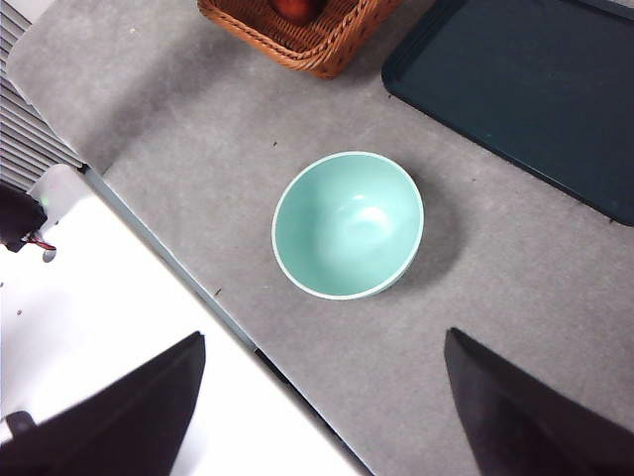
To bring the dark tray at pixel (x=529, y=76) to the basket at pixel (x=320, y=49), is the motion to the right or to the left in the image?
Left.
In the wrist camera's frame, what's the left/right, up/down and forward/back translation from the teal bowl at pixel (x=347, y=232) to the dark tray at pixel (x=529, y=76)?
Right by 0.156 meters, up by 0.134 meters and back by 0.006 meters.
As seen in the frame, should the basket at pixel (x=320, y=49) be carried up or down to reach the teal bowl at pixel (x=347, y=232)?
Down.
